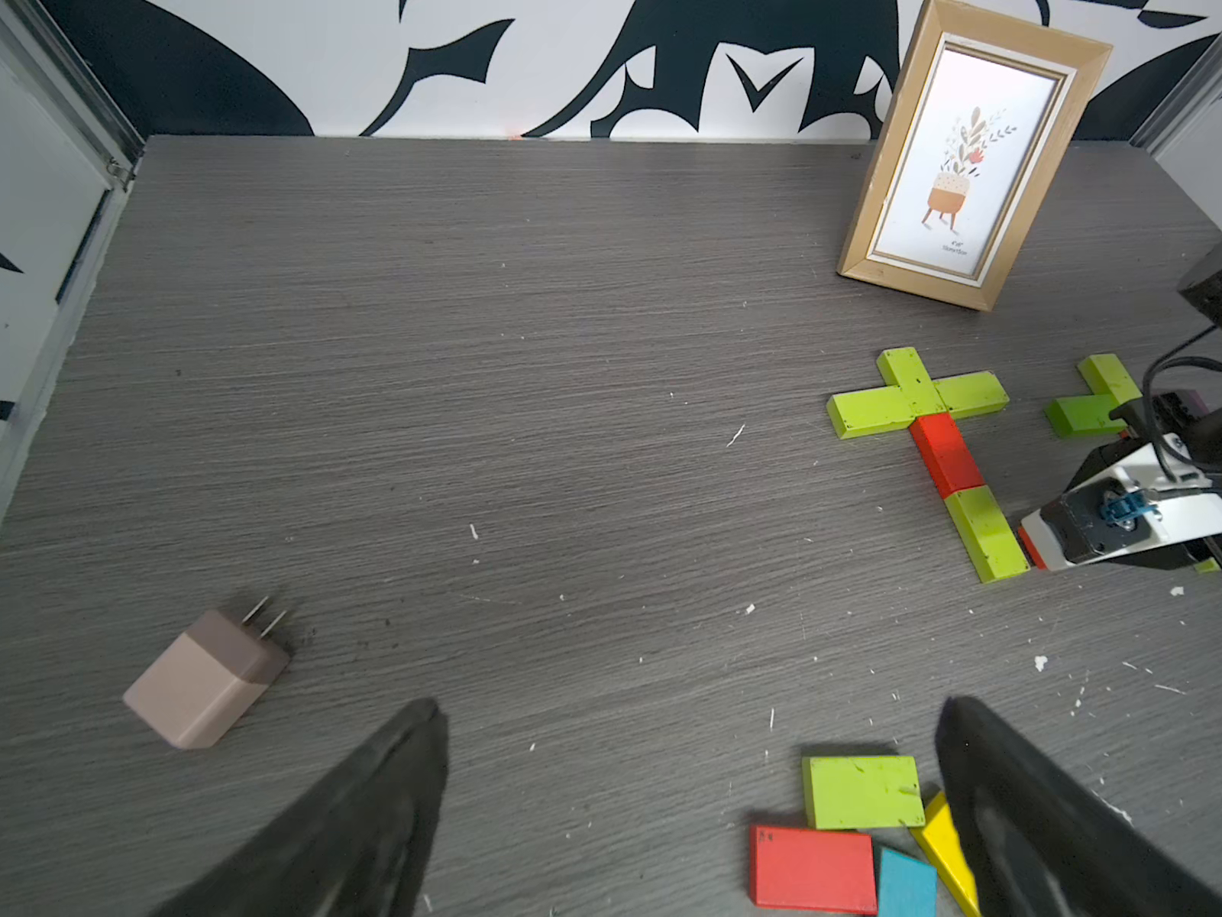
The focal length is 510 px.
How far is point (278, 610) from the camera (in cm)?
28.3
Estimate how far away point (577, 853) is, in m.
0.252
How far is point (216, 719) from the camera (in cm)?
24.1
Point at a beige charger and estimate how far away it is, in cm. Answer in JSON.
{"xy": [206, 680], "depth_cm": 24.2}
